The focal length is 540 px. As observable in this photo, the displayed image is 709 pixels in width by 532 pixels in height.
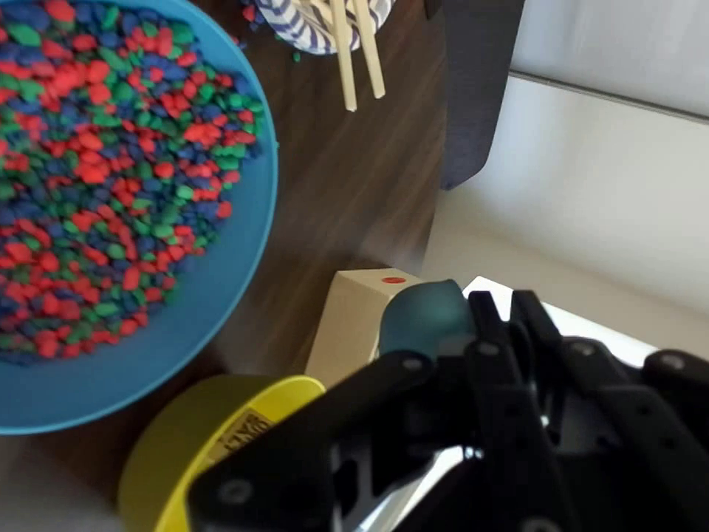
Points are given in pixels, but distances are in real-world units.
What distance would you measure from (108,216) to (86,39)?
82 millimetres

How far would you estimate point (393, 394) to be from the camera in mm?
108

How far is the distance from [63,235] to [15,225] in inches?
0.69

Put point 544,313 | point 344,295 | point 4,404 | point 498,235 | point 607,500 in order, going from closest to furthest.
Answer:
1. point 607,500
2. point 544,313
3. point 4,404
4. point 344,295
5. point 498,235

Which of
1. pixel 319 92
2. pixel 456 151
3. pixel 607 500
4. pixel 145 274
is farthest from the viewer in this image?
pixel 456 151

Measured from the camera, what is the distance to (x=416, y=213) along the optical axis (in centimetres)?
62.3

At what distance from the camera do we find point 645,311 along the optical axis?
5.555 feet

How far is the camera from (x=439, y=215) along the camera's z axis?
2.063m

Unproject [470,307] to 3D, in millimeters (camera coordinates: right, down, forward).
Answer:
(34, 12, 156)

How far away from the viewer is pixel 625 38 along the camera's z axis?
1.477 m

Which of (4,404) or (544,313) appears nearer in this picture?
(544,313)

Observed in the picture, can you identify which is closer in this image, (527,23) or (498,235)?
(527,23)

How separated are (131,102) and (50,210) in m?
0.059

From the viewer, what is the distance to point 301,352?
1.688ft

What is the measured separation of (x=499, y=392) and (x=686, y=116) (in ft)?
5.570

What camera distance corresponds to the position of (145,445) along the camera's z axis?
361 mm

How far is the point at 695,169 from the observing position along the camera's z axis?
4.902 feet

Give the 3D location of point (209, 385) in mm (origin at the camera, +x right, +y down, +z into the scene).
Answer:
(-100, 83, 388)

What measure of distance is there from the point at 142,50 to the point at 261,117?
0.201ft

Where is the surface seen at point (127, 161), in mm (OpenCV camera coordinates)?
(-101, -47, 253)

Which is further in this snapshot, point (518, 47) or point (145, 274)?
point (518, 47)

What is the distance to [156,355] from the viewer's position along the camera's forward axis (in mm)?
276

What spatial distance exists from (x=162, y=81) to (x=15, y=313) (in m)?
0.114
